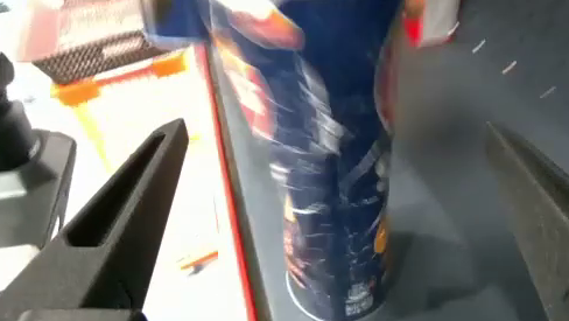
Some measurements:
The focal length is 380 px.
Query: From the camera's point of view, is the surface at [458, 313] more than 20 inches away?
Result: No.
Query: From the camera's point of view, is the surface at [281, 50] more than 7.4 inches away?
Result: No.
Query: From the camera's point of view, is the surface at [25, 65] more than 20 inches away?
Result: Yes.
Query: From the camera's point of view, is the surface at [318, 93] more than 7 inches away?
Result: No.
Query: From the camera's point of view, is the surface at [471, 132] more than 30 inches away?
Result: No.
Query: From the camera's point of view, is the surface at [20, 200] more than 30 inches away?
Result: No.
